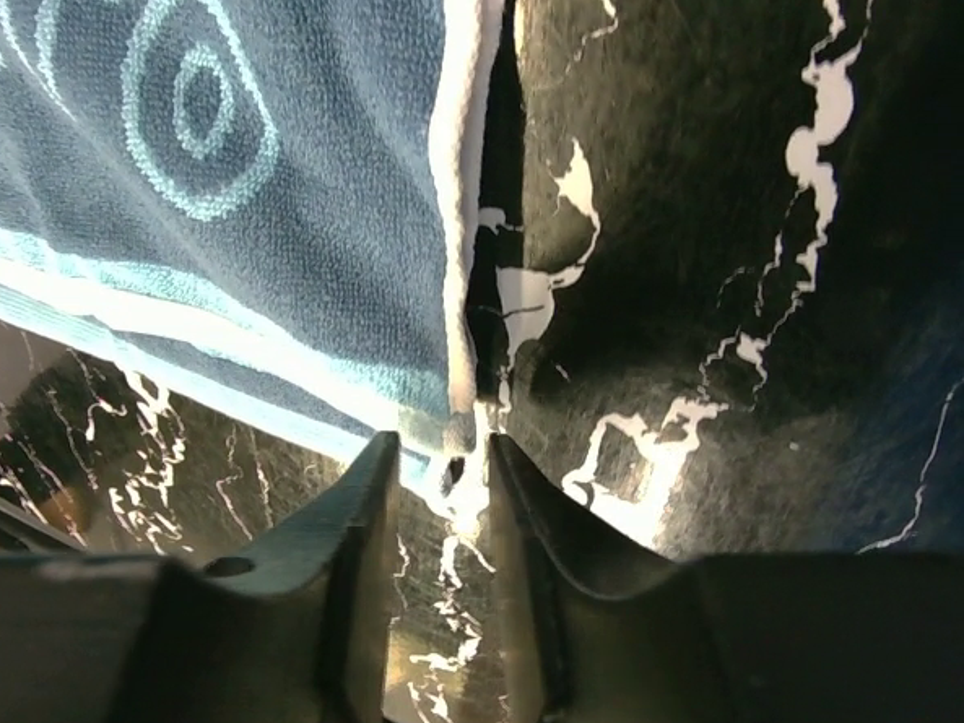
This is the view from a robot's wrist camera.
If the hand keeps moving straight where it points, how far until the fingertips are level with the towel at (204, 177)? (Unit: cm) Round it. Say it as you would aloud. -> four centimetres
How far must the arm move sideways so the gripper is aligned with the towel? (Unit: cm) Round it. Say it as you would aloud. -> five centimetres left
